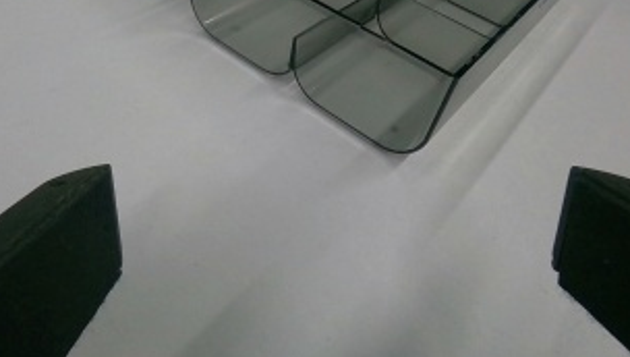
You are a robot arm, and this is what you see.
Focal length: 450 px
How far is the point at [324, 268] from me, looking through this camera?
14.4 cm
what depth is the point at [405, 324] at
13.7 cm
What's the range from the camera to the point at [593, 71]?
23.1 cm
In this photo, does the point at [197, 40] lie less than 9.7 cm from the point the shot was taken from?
no
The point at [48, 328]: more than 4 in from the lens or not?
no
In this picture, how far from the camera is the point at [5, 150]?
15.4 cm
